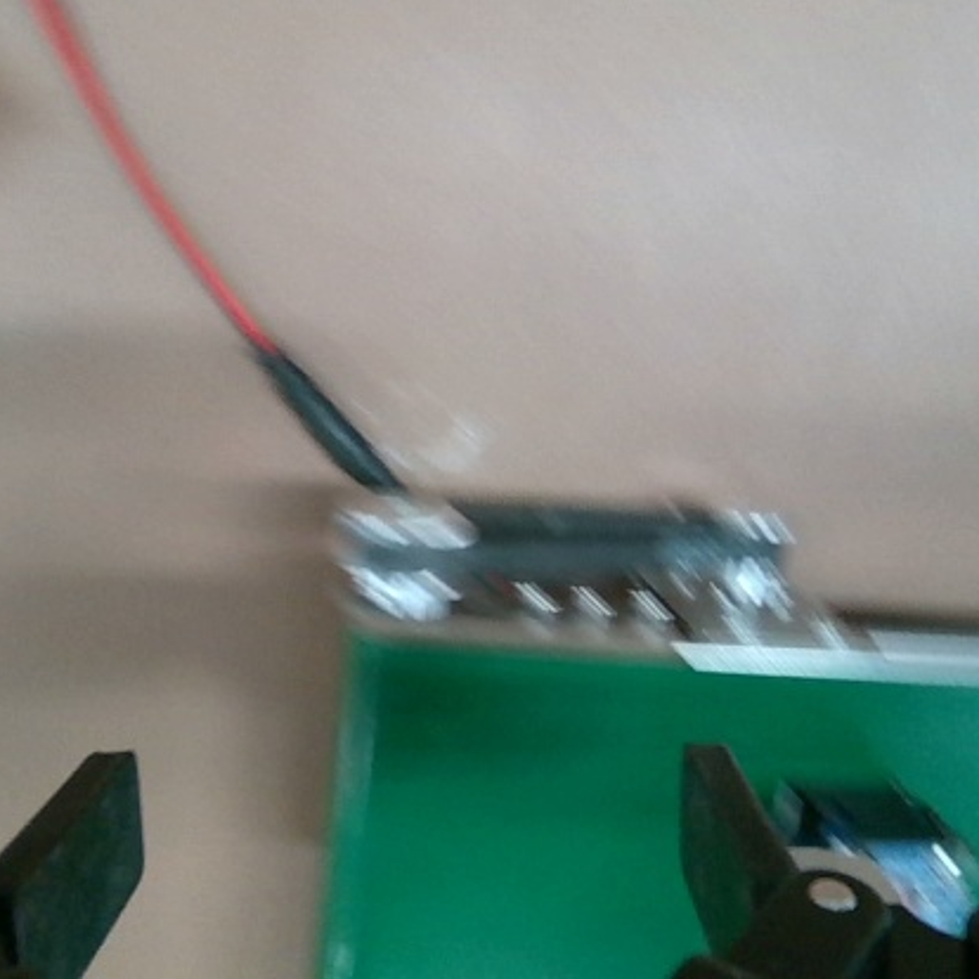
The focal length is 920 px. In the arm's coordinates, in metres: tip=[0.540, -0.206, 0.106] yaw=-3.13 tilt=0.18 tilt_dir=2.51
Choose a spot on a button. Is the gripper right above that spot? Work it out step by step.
Button: pixel (880, 840)
Where the gripper would land: (398, 651)
Error right in the image ≈ 0.112 m
Error up in the image ≈ -0.050 m
Image right, in the arm's axes = (cos(yaw), sin(yaw)) = (cos(-3.13), sin(-3.13)) = (-1.000, -0.012)
Image up, in the arm's axes = (-sin(yaw), cos(yaw)) = (0.012, -1.000)
Move = error right × image right + error up × image up = 0.112 × (-1.000, -0.012) + (-0.050) × (0.012, -1.000) = (-0.113, 0.049) m
New position = tip + move = (0.540, -0.206) + (-0.113, 0.049) = (0.427, -0.157) m
Distance to move = √((-0.113)² + 0.049²) = 0.123 m
Lined up (within 0.02 m)? 0.123 ≥ 0.02, so no
